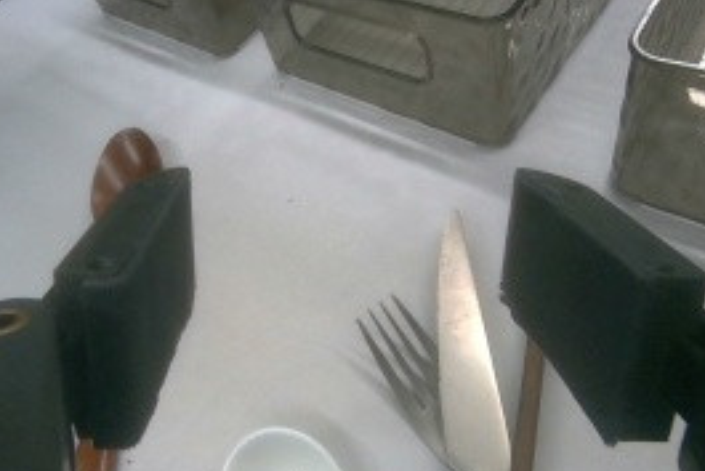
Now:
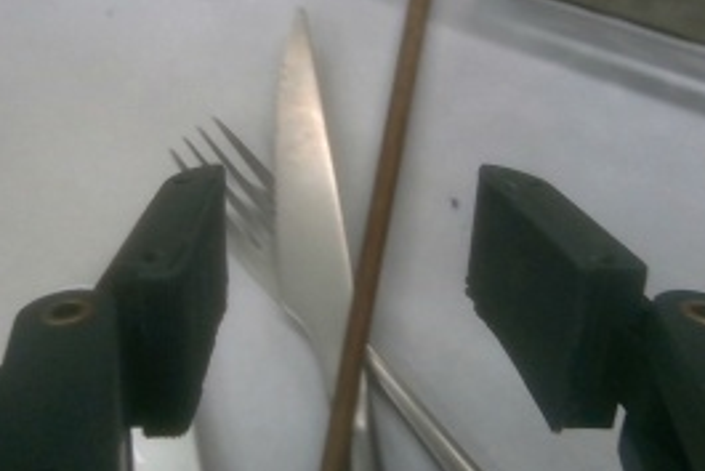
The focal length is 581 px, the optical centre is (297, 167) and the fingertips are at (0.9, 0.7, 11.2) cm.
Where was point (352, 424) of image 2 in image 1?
out of view
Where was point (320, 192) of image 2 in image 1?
[477, 363]
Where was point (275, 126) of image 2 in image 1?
[436, 304]
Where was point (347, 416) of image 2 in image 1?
out of view
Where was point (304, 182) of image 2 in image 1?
[463, 354]
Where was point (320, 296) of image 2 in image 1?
[481, 455]
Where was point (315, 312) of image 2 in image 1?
[477, 470]
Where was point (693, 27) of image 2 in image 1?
out of view
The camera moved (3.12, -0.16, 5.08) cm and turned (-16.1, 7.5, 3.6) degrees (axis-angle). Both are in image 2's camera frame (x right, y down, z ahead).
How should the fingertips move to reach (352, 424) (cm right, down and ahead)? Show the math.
Match in image 1: out of view, so can't triangulate
Depth ≈ 14.9 cm
Right of the camera = (x − centre x) × depth ÷ focal length = (352 − 297) × 14.9 ÷ 581 = 1.4 cm
Down from the camera = (y − centre y) × depth ÷ focal length = (424 − 167) × 14.9 ÷ 581 = 6.6 cm
Offset = (right, down, depth) − fingertips = (1.4, 6.6, 14.9) − (0.9, 0.7, 11.2) = (0.5, 5.9, 3.7) cm
If I closed now, would that point be between the fingertips? no
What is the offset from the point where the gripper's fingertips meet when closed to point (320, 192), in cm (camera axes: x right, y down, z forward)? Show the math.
Match in image 1: (477, 363)
Lens distortion: small
Without the rotation = (477, 363) rotated by (16.1, -7.5, -3.6) degrees = (395, 181)
Disparity in x = 395 − 320 = 75 px
Pixels from centre = 395 − 297 = 98 px
Depth = (focal length × move right − pixels from centre × move ahead) ÷ disparity = (581 × 3.12 − 98 × 5.08) ÷ 75 = (1812.72 − 497.84) ÷ 75 = 1314.88 ÷ 75 = 17.5 cm
Right of the camera = (x − centre x) × depth ÷ focal length = (320 − 297) × 17.5 ÷ 581 = 0.7 cm
Down from the camera = (y − centre y) × depth ÷ focal length = (192 − 167) × 17.5 ÷ 581 = 0.8 cm
Offset = (right, down, depth) − fingertips = (0.7, 0.8, 17.5) − (0.9, 0.7, 11.2) = (-0.2, 0.1, 6.3) cm
If I closed now, would that point be between the fingertips? no
